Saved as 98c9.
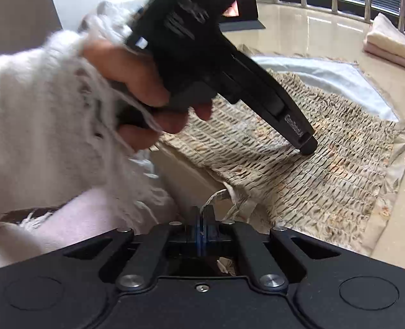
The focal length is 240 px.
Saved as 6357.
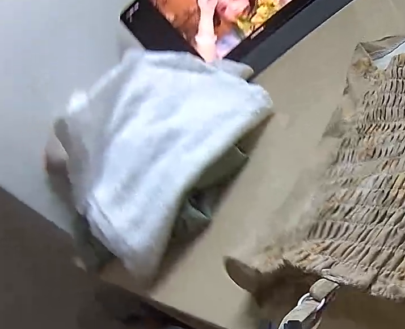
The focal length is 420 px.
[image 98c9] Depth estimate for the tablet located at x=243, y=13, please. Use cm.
~59 cm

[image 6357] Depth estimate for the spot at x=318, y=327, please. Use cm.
~21 cm

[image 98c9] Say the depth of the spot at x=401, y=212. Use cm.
~16 cm

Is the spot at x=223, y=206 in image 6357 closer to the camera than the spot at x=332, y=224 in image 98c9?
nope

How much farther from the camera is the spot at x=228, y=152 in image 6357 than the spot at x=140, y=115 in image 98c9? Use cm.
24 cm

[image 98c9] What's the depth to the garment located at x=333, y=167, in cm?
~20 cm

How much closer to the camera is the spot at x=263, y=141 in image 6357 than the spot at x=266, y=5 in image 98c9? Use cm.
36 cm

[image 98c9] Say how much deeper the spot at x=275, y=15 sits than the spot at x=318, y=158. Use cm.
~41 cm

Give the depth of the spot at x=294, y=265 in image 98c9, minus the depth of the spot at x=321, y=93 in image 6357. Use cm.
-31 cm

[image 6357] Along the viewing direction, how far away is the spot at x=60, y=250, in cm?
~67 cm

